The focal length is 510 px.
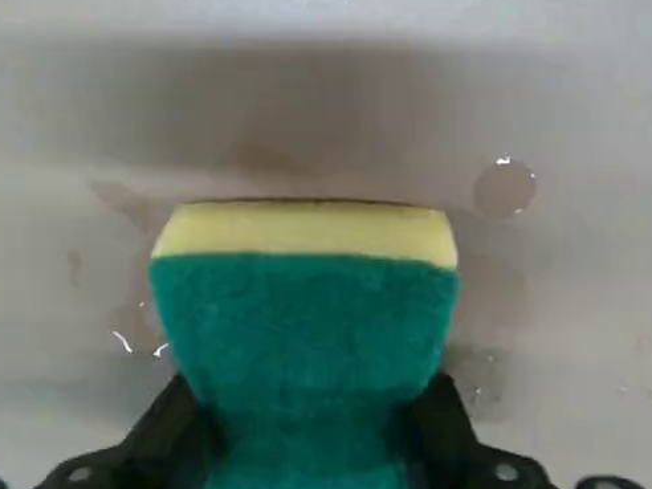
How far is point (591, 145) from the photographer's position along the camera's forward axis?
0.422 ft

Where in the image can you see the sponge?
[305, 334]

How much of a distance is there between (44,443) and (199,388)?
0.283 ft

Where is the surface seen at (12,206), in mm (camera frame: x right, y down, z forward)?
(-83, -10, 138)

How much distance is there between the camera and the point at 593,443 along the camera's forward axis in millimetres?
168

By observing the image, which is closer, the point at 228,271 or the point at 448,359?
the point at 228,271

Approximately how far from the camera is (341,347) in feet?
0.373

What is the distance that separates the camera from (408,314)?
111 millimetres

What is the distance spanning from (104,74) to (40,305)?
0.070 meters

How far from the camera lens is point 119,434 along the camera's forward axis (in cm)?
16.9

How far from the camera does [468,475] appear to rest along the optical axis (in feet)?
0.316

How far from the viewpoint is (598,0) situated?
0.115 m

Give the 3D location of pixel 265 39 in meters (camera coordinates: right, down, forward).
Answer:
(-0.014, -0.048, 0.120)

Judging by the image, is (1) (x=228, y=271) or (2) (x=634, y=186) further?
(2) (x=634, y=186)

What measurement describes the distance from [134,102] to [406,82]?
2.63 inches

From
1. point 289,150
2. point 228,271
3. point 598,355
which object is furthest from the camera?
point 598,355

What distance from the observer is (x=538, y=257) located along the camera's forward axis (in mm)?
142

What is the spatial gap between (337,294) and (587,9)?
8.9 cm
